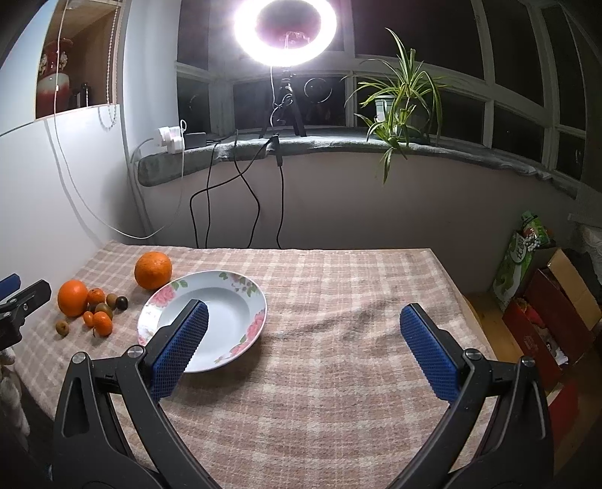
Query: Distance of the spot at pixel (351, 164) from the lens?
Result: The distance between the lens and the spot at pixel (351, 164) is 478 millimeters.
Query: From this vantage point, how far off is the spot at pixel (439, 108)?
Result: From the viewpoint of this photo, the spot at pixel (439, 108) is 383 millimeters away.
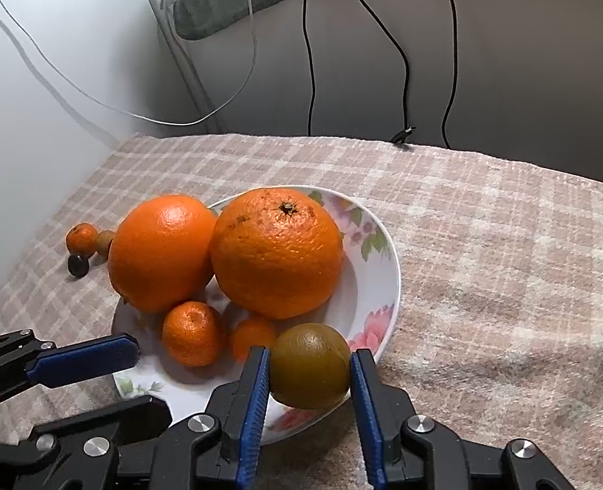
Query: Distance of the spot at pixel (461, 411) from the lens?
Result: The distance between the lens and the spot at pixel (461, 411) is 137 millimeters.
Query: From this vantage point, how far off is the spot at pixel (485, 442)?
Result: From the viewpoint of this photo, the spot at pixel (485, 442) is 122 millimeters away.
